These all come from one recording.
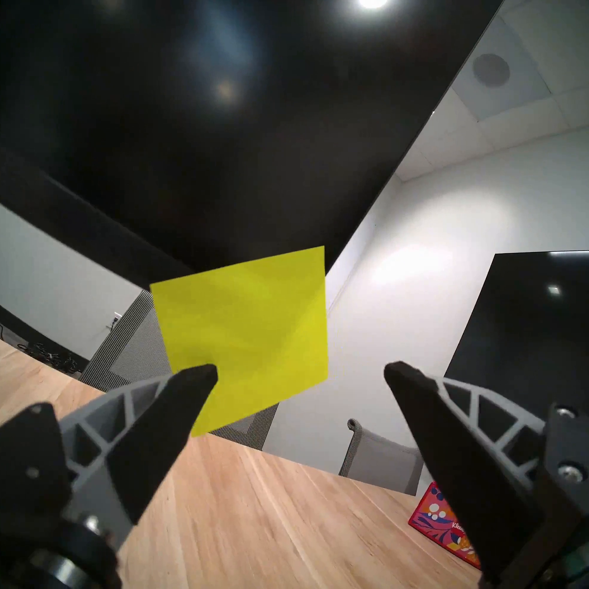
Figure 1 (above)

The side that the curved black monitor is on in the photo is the left.
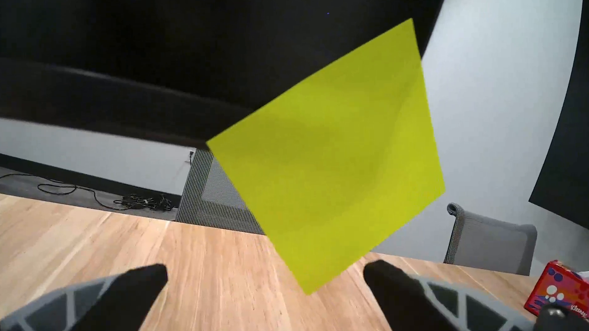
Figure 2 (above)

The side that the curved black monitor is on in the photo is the left.
